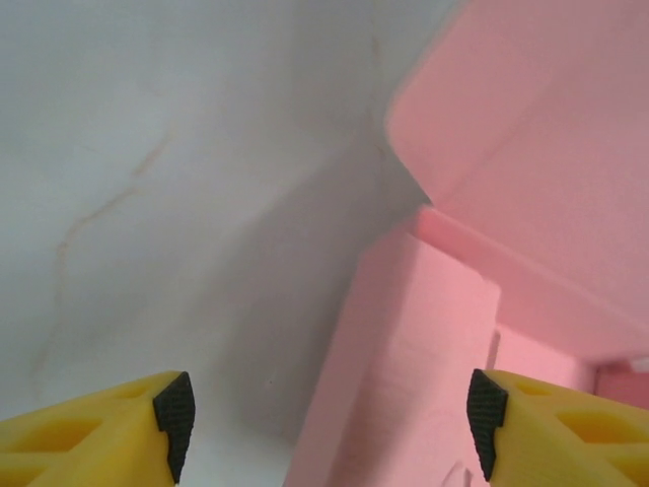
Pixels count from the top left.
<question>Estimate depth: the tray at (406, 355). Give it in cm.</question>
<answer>12 cm</answer>
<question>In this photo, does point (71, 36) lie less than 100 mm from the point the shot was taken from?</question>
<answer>no</answer>
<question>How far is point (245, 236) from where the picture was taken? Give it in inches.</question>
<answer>8 in</answer>
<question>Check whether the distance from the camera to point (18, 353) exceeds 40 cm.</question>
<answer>no</answer>
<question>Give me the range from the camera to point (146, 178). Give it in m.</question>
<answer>0.19 m</answer>
